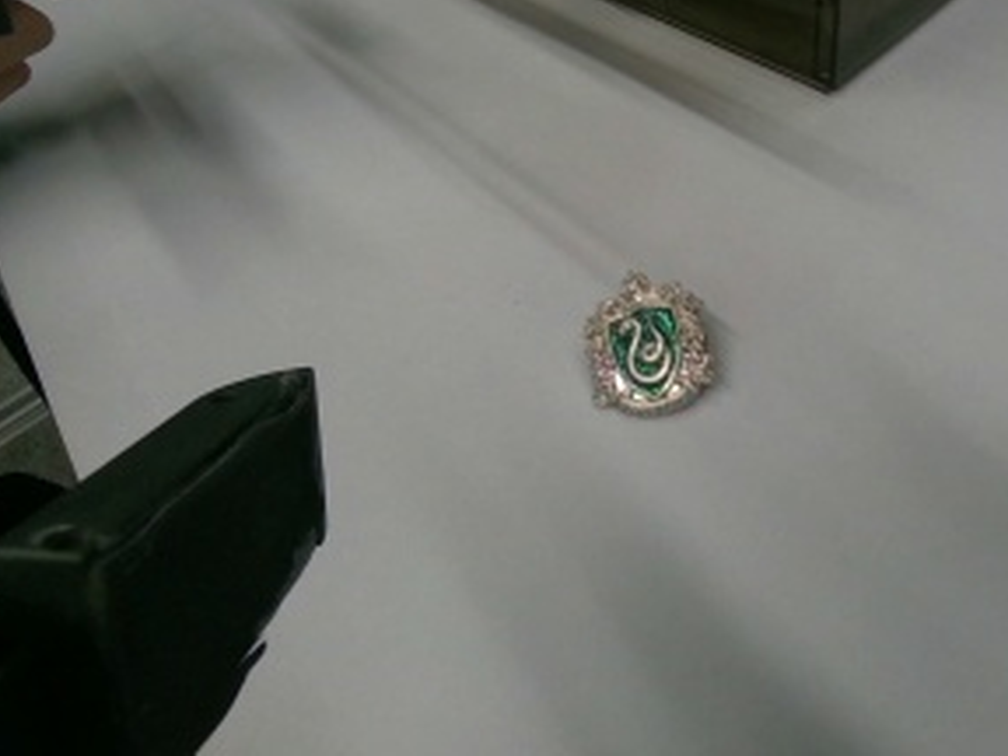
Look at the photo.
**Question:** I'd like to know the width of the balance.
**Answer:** Not in frame

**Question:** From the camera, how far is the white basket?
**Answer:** Not in the image

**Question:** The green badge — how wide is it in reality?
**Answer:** 1.3 inches

